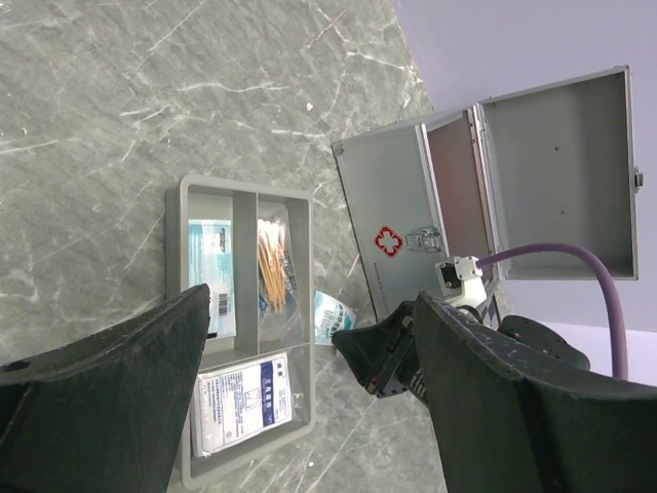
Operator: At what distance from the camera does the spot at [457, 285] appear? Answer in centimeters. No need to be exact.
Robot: About 37 cm
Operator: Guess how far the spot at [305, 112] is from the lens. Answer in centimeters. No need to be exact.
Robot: About 44 cm
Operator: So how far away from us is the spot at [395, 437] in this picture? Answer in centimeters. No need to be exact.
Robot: About 58 cm
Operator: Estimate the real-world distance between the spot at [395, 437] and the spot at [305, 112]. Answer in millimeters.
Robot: About 459 mm
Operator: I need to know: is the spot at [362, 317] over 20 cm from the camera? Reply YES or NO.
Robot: YES
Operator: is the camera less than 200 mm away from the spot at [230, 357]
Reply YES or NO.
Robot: NO
